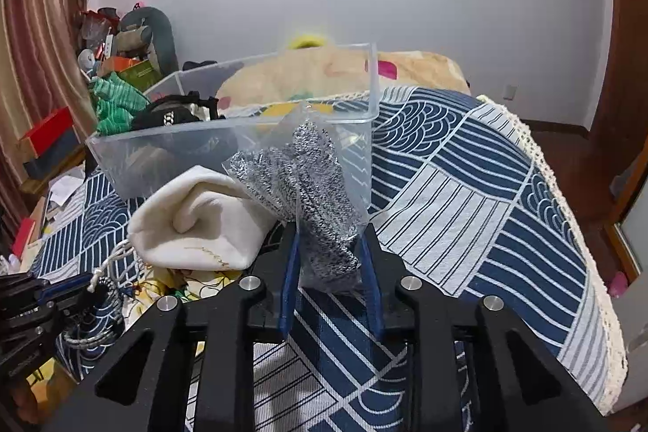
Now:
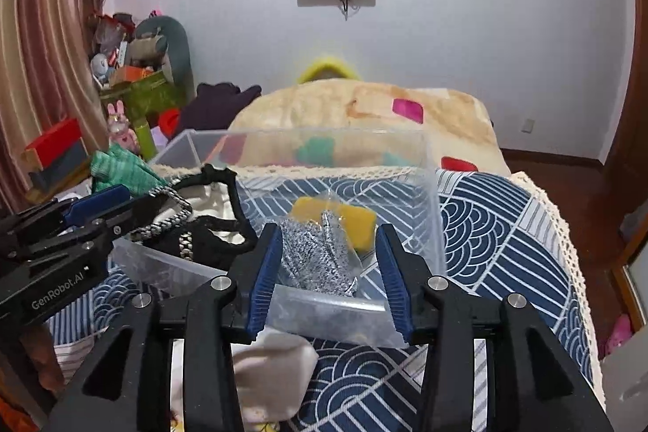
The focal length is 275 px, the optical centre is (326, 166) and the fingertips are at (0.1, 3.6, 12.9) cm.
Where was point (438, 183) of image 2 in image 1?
[396, 95]
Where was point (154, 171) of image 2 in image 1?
[146, 96]
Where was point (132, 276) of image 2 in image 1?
[121, 190]
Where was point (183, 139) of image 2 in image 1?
[172, 78]
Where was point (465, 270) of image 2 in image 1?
[419, 146]
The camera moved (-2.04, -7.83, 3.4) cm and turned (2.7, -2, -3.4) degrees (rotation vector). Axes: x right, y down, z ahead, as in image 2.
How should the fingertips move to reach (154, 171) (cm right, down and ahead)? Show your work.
Same point in image 1: (146, 96)
Lens distortion: too large to triangulate
Depth by eye ≈ 22.2 cm
Right of the camera ≈ -16.3 cm
Down from the camera ≈ 0.4 cm
Offset = (right, down, depth) - fingertips = (-16.3, 0.4, 22.2) - (0.1, 3.6, 12.9) = (-16.4, -3.2, 9.3) cm
Between the fingers? no
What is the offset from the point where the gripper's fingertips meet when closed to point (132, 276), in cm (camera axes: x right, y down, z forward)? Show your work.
Same point in image 1: (121, 190)
Lens distortion: too large to triangulate
Depth by eye ≈ 19.5 cm
Right of the camera ≈ -18.4 cm
Down from the camera ≈ 10.4 cm
Offset = (right, down, depth) - fingertips = (-18.4, 10.4, 19.5) - (0.1, 3.6, 12.9) = (-18.5, 6.8, 6.6) cm
Between the fingers? no
